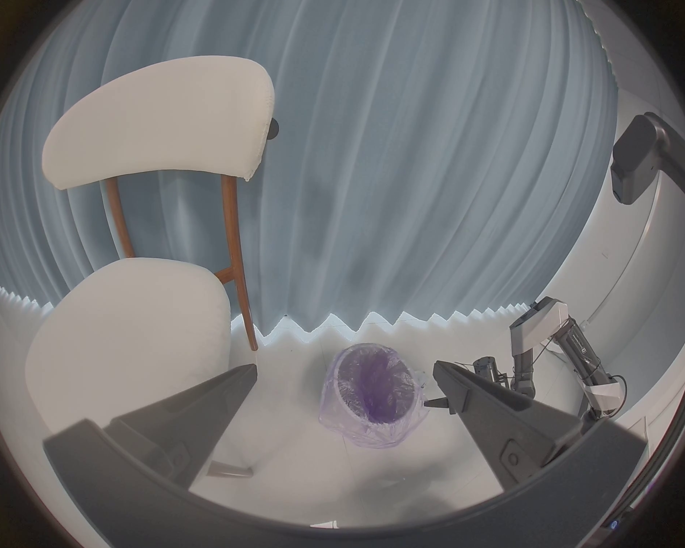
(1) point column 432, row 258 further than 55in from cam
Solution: No
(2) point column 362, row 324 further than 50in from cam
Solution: No
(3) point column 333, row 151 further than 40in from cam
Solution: No
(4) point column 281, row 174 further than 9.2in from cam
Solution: Yes
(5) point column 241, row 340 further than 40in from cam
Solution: No
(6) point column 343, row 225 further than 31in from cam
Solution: No
